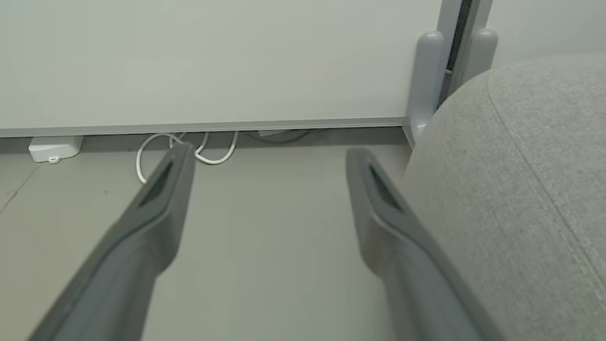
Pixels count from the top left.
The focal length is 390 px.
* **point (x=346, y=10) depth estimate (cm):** 55.4
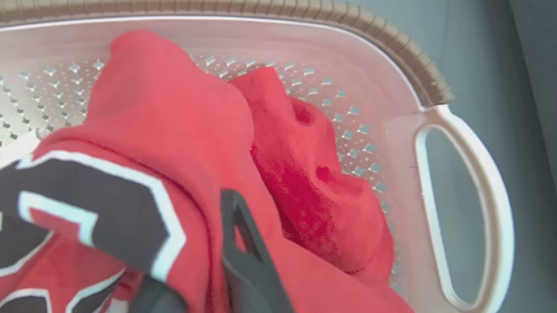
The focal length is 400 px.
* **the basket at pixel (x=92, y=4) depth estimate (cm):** 15.7
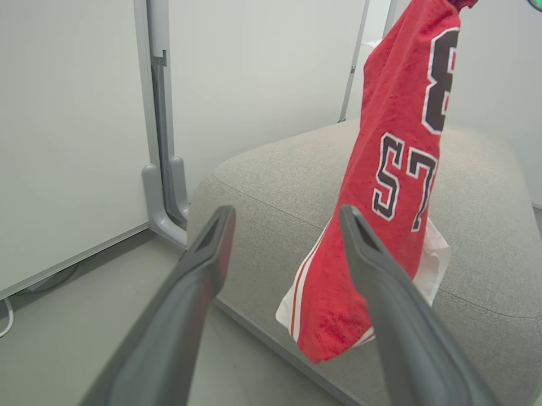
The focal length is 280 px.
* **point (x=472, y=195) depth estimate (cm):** 41.3
